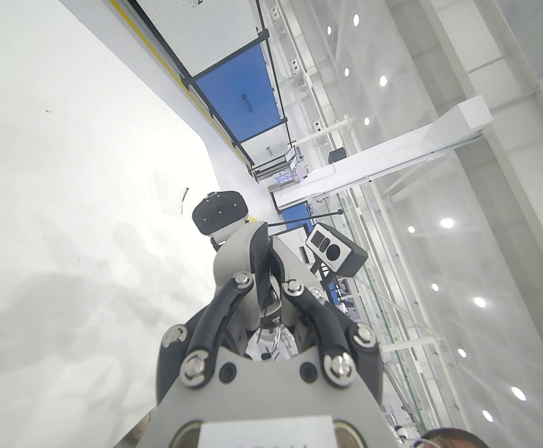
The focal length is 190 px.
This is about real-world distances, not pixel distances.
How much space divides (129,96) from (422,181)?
392.7cm

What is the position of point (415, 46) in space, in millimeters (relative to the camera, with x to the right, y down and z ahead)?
(2013, -2384, 2498)

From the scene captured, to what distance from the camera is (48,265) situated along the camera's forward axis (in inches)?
6.95

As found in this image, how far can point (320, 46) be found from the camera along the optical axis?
13.364ft

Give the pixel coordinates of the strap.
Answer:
[306,218]

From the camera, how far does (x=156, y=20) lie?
1445 millimetres

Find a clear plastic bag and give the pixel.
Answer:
[167,196]

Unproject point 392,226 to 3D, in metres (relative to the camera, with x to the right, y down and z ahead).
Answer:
(2.711, 0.029, 3.963)

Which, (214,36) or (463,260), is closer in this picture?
(214,36)

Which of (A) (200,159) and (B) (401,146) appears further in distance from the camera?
(B) (401,146)

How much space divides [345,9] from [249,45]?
9.434 feet

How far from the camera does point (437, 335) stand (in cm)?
340.7

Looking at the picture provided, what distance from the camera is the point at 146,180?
332 millimetres

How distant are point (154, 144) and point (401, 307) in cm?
527.6

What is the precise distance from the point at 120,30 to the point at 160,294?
1.996 metres

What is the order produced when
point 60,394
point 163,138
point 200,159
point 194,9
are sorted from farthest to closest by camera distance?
1. point 194,9
2. point 200,159
3. point 163,138
4. point 60,394

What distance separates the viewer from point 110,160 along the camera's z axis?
0.275 meters

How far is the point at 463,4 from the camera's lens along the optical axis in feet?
6.762

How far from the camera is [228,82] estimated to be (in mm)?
2007
